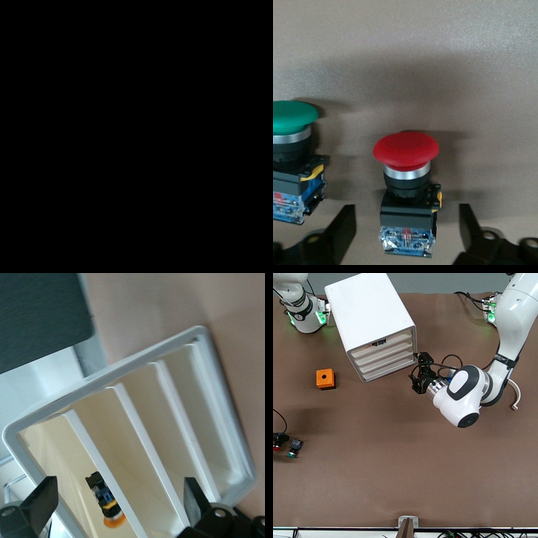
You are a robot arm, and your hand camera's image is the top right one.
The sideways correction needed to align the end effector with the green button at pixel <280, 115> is 7.2cm left.
